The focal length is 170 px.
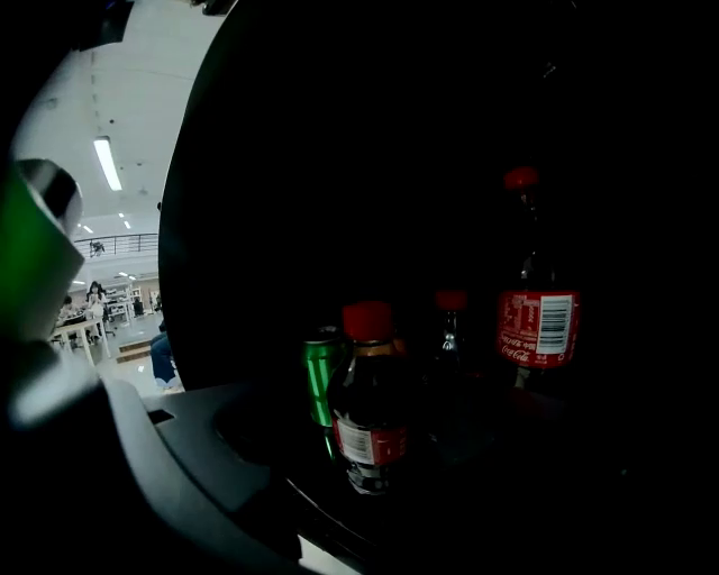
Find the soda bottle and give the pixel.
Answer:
(365, 416)

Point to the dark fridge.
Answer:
(293,169)

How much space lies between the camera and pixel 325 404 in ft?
0.528

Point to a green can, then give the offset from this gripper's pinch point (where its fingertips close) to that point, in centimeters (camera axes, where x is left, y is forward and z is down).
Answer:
[321,377], offset (3.4, 5.4, 4.0)
